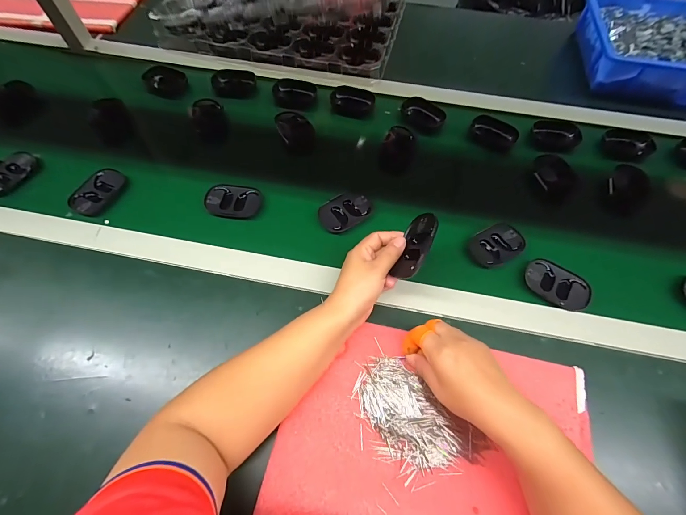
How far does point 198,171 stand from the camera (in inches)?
23.38

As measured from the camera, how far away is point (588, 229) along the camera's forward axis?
552 millimetres

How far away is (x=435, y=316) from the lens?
434mm

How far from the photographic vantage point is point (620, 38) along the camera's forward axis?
671 mm

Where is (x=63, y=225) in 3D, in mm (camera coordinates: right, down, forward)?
(-414, -47, 475)

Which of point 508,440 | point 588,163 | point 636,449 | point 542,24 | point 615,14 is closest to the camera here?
point 508,440

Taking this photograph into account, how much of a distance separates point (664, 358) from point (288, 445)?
47.8cm

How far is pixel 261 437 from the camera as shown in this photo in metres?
0.334

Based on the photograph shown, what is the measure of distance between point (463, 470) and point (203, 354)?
33.1 centimetres

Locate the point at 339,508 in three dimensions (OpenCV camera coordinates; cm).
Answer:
(-0.4, 25.8, 33.0)

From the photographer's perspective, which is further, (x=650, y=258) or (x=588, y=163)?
(x=588, y=163)

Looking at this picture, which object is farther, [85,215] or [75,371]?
[85,215]

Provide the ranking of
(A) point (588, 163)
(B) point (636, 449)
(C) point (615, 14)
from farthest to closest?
(C) point (615, 14)
(A) point (588, 163)
(B) point (636, 449)

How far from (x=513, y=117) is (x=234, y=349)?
632mm

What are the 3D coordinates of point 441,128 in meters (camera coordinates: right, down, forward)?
(0.187, -0.246, 0.613)

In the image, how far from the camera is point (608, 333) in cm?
43.3

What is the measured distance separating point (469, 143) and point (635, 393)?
0.442 metres

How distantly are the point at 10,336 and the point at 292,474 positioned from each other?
0.402 metres

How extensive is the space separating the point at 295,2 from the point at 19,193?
0.580 meters

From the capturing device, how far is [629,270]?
1.640 feet

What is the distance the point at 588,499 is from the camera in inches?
10.87

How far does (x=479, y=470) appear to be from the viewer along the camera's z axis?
1.149 ft

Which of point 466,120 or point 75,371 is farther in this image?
point 466,120
